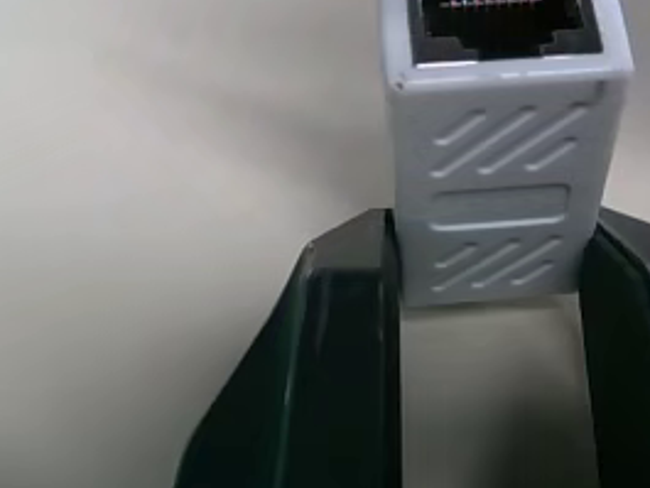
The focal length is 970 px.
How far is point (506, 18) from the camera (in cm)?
8.8
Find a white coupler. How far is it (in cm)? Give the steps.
Location: (504, 91)
Endpoints: (391, 131), (618, 112)
Size in the image = √((618 - 391)² + (131 - 112)²) = 228 px
Real size ≈ 2.0 cm
Distance from the camera = focal length × real size / size in the image = 970 × 2.0 / 228 = 8.5 cm
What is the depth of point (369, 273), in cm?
8.4
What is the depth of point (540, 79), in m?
0.08
